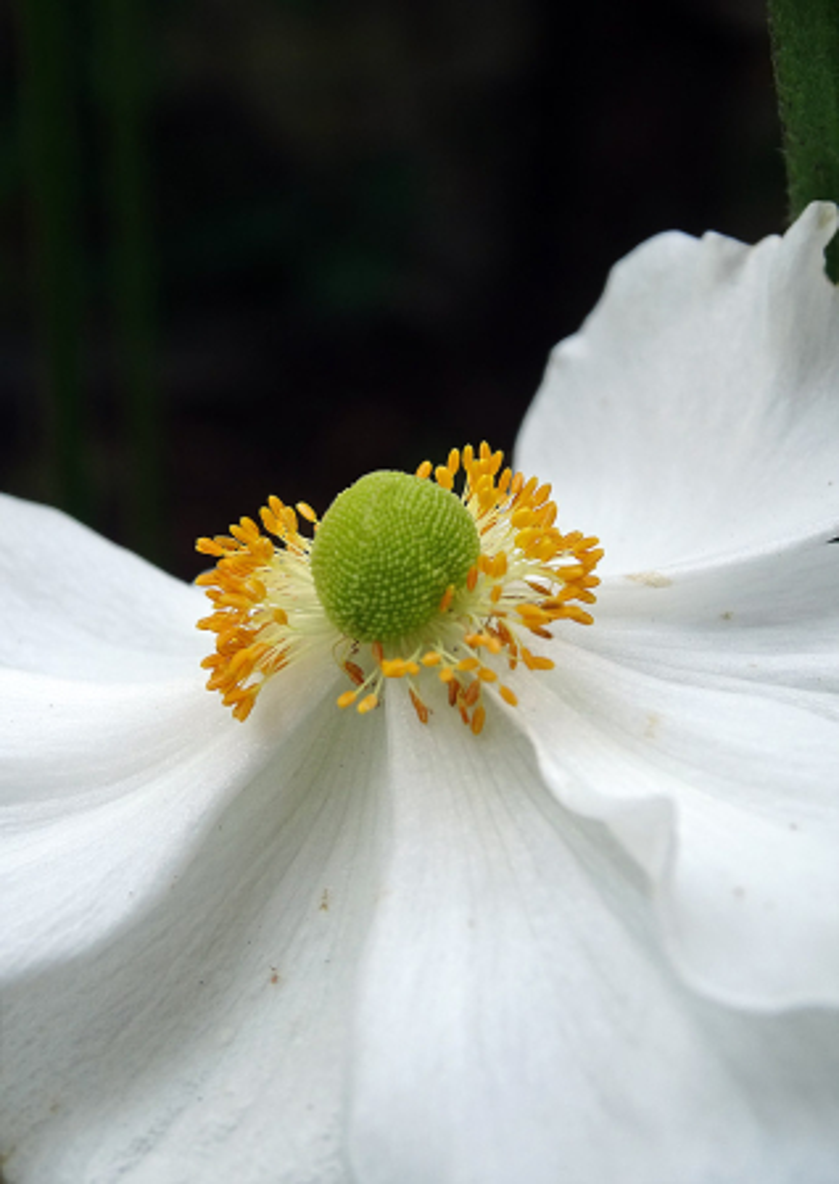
Prompt: Tell me the distance between the ring of stamens at [449, 639] and the green spherical center at [391, 555]. Measure in cm. Leave out the unit.
Response: 0.5

